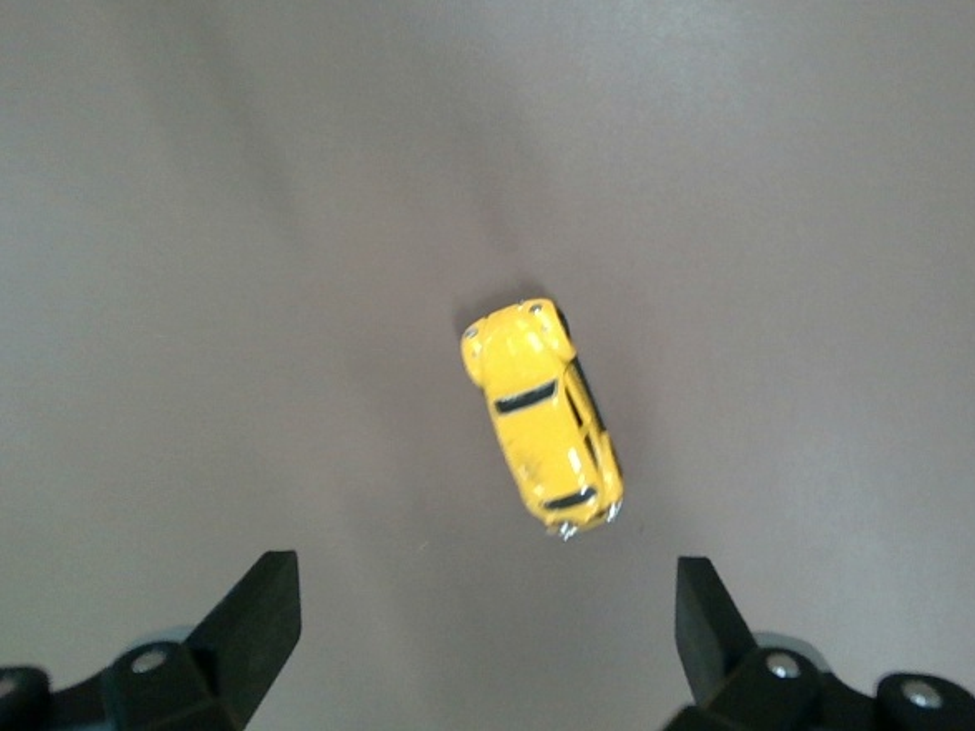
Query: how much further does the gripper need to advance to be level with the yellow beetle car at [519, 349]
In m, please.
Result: about 0.11 meters
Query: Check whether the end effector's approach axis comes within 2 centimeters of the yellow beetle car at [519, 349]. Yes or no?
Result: no
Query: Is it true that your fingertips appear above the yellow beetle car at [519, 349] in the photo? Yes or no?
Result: no
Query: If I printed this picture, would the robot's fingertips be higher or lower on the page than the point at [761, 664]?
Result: higher
